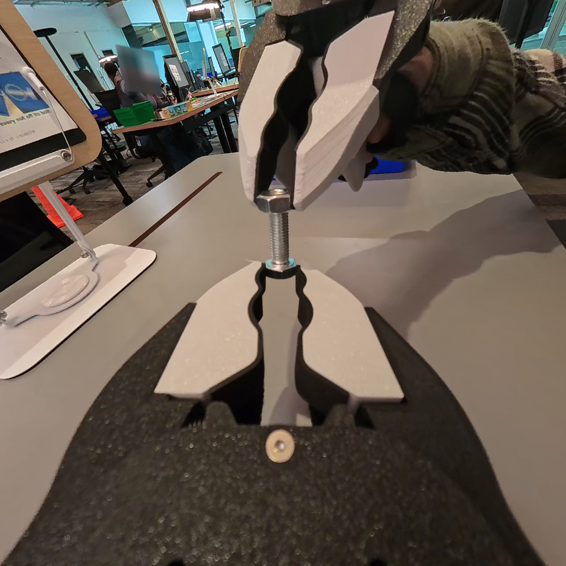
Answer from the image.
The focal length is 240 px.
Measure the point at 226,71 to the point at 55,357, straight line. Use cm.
around 446.1 cm

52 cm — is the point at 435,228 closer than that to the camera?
yes

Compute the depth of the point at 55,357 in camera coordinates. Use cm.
around 27.0 cm

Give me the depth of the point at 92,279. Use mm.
around 357 mm

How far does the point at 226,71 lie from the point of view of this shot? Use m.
around 3.408 m

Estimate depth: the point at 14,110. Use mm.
around 257 mm

